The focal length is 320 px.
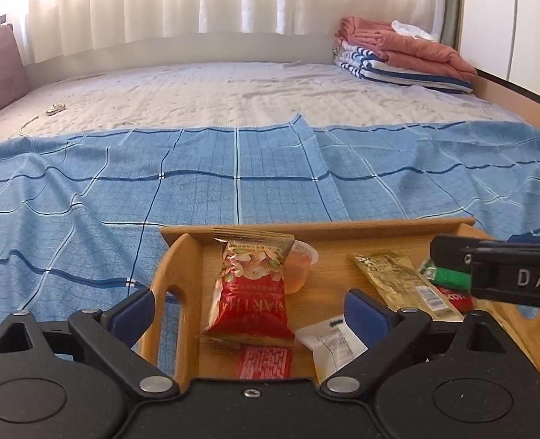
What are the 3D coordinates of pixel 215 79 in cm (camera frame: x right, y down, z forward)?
(-18.2, -47.5, 100.4)

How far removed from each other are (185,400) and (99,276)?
25.9 cm

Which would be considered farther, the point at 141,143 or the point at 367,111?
the point at 367,111

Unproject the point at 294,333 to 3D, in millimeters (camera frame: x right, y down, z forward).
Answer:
(18, 82, 222)

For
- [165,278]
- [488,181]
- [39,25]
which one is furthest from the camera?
[39,25]

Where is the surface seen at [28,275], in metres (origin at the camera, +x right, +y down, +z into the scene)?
(-0.240, 0.058, 0.250)

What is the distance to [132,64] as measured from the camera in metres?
1.241

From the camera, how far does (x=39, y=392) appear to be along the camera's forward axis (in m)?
0.046

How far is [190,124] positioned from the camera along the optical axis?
63.5 cm

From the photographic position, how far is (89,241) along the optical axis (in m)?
0.300

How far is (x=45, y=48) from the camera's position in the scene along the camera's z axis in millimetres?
1060

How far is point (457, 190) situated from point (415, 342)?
17.89 inches

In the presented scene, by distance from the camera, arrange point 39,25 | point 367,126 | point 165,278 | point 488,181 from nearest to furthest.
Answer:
point 165,278 → point 488,181 → point 367,126 → point 39,25

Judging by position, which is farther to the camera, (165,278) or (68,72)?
(68,72)

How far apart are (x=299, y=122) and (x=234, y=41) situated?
945mm

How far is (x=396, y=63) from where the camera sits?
3.423 feet

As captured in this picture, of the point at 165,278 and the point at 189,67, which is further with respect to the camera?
the point at 189,67

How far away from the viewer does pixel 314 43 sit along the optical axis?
1.338m

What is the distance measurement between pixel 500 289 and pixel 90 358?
15.7cm

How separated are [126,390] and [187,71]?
1259 millimetres

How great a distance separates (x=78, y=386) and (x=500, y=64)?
1.507 metres

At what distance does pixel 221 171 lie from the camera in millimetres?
442

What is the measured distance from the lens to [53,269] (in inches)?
10.54
